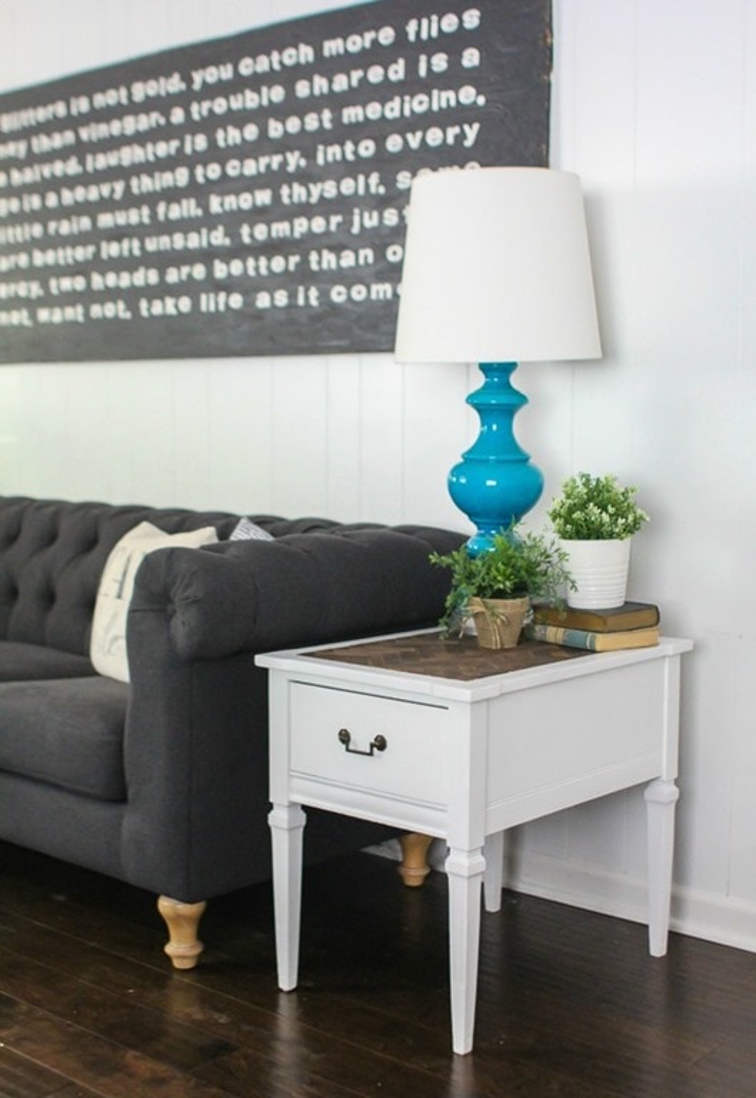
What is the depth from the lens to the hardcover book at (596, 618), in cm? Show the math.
Edges: (533, 621), (660, 616)
Actual size across the line of sight: about 21.9 cm
Size in pixels = sqrt((660 - 533)^2 + (621 - 616)^2) = 127 px
Focal length: about 1490 px
Depth = focal length * actual size / size in pixels = 1490 * 21.9 / 127 = 256.9 cm
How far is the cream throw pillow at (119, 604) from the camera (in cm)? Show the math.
Edges: (207, 526), (111, 679)
Actual size across the line of sight: about 38.8 cm
Size in pixels = sqrt((207 - 111)^2 + (679 - 526)^2) = 181 px
Depth = focal length * actual size / size in pixels = 1490 * 38.8 / 181 = 319.4 cm
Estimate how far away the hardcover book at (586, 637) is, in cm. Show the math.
Edges: (529, 637), (659, 641)
Actual size across the line of sight: about 22.2 cm
Size in pixels = sqrt((659 - 529)^2 + (641 - 637)^2) = 130 px
Depth = focal length * actual size / size in pixels = 1490 * 22.2 / 130 = 254.4 cm
